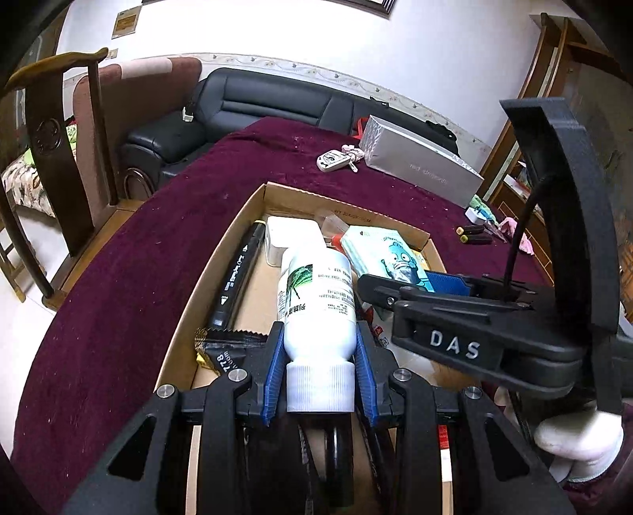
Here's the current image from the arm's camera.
* **the smooth white plastic bottle at <319, 335> grasp width:** 3.1 cm
* **farther item, the smooth white plastic bottle at <319, 335> vs the box at <394, 151>:** the box
* **the box at <394, 151> to the pale blue packet at <376, 251> dist:** 37.8 cm
